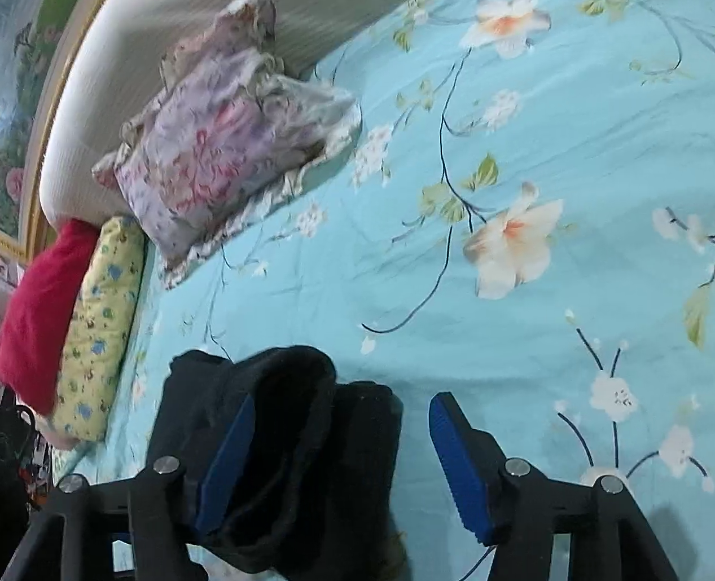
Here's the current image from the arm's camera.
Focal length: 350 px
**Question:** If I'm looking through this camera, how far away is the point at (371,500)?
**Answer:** It's 0.147 m away.

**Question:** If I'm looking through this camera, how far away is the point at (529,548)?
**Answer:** It's 0.049 m away.

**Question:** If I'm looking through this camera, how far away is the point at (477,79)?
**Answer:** It's 0.246 m away.

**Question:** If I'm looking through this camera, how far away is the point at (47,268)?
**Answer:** It's 0.548 m away.

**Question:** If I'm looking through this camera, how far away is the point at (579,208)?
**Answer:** It's 0.151 m away.

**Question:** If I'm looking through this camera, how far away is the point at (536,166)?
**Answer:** It's 0.180 m away.

